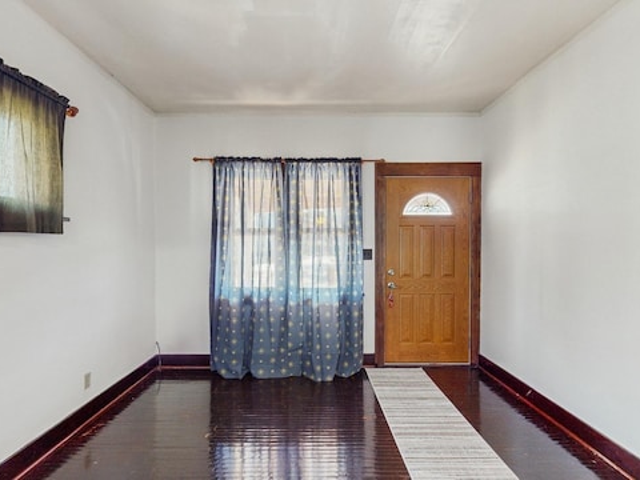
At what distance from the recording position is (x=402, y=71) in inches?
120

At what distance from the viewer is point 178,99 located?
143 inches

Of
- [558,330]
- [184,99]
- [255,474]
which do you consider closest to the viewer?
[255,474]

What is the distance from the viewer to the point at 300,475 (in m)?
2.25

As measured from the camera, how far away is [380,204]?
4.09 meters

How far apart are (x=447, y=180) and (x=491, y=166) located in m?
0.45

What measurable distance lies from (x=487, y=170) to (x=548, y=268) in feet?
4.63

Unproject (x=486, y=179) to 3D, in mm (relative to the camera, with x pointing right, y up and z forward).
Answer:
(1737, 638, 4023)

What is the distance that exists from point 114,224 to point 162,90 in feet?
4.21

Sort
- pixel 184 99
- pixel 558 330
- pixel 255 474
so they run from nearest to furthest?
1. pixel 255 474
2. pixel 558 330
3. pixel 184 99

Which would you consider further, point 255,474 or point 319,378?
point 319,378

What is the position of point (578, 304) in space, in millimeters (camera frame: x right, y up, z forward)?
(1759, -441, 2631)

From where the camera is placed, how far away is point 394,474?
7.43ft

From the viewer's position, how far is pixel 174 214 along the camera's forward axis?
13.4 feet

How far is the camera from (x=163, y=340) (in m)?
4.08

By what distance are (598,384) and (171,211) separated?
3935mm

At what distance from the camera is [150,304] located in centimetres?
393

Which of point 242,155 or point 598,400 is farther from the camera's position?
point 242,155

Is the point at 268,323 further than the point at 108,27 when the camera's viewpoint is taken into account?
Yes

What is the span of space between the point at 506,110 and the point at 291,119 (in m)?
2.10

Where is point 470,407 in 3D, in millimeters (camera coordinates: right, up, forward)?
(1235, -1380, 3165)

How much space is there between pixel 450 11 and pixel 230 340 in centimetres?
334

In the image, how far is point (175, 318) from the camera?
4081 millimetres
